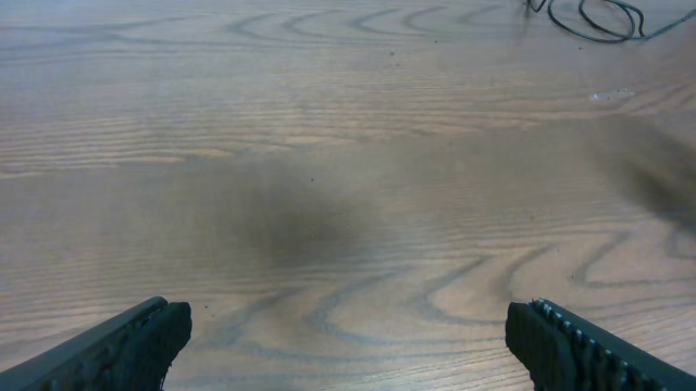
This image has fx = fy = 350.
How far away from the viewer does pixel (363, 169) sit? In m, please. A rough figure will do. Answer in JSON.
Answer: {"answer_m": 0.45}
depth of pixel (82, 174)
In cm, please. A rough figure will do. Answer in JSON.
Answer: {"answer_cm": 42}
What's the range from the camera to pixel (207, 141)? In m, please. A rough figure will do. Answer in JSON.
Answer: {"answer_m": 0.46}
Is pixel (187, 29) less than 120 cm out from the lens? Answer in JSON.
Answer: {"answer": true}
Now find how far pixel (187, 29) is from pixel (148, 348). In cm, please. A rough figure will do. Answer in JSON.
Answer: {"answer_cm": 61}
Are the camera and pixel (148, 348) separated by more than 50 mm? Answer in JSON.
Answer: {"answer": true}
